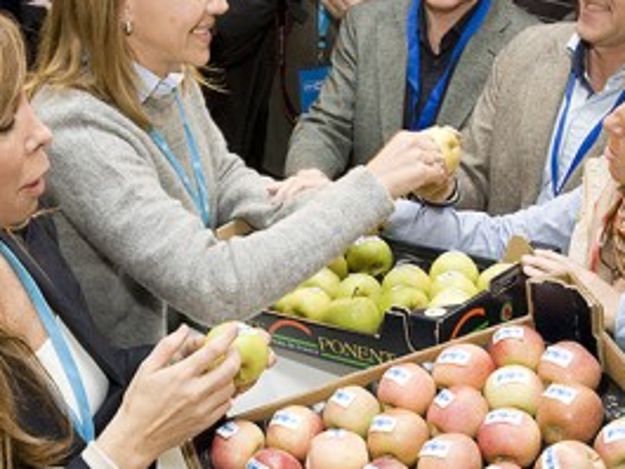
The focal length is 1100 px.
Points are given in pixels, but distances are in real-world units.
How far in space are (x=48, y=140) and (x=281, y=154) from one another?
209 cm

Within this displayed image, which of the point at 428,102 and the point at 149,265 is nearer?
the point at 149,265

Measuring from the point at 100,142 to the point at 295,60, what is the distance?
5.21 ft

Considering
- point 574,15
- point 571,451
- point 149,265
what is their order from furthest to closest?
point 574,15, point 149,265, point 571,451

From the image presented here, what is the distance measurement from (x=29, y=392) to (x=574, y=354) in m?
0.90

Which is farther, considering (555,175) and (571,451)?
(555,175)

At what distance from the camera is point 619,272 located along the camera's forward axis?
2.30m

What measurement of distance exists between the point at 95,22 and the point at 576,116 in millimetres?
1178

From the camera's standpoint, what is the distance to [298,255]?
2.22 meters

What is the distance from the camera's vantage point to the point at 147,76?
2454 mm

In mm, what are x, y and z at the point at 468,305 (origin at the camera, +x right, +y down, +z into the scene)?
(292, 133, 2055)

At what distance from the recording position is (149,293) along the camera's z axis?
8.19ft

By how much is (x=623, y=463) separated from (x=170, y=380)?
0.70 m

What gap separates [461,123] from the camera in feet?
10.3

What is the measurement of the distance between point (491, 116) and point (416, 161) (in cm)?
62

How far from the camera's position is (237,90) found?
397cm

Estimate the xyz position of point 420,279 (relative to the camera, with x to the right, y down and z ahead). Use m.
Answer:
(0.23, 0.10, 2.37)

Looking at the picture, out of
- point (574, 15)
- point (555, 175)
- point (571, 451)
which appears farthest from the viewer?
point (574, 15)

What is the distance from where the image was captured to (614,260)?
2.33 meters

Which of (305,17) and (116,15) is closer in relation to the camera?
(116,15)

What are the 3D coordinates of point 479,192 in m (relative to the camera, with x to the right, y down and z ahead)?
(0.45, -0.12, 2.95)

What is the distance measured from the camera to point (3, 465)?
1.78m

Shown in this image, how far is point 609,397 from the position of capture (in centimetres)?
184
